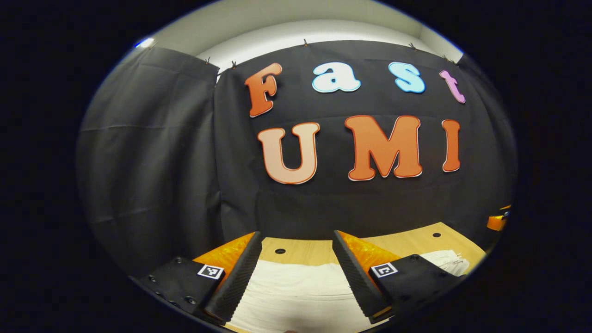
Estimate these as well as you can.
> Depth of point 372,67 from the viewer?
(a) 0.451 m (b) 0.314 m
(a) 0.451 m
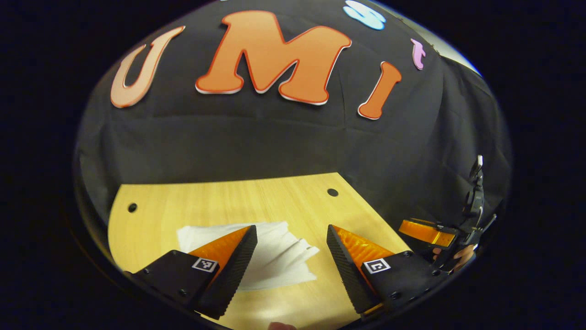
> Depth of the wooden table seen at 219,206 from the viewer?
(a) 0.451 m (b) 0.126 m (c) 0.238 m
(a) 0.451 m
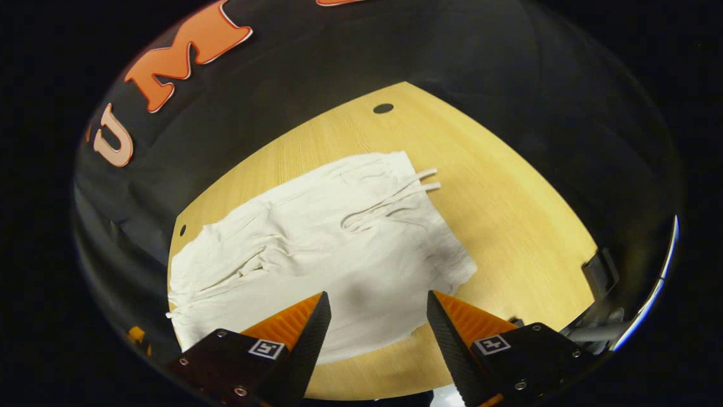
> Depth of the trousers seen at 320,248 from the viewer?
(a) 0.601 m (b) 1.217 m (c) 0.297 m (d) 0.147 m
(c) 0.297 m
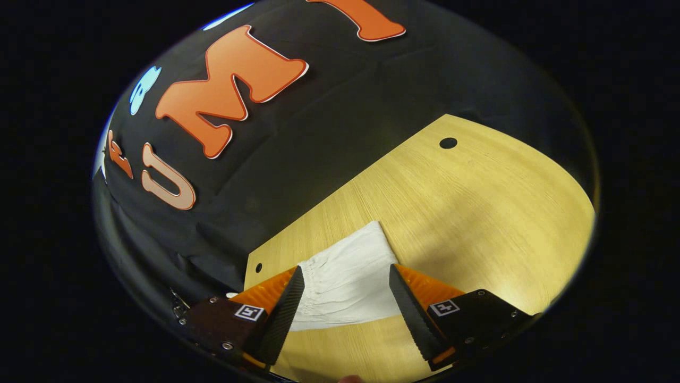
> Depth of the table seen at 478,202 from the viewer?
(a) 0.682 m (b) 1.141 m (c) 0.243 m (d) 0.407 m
(c) 0.243 m
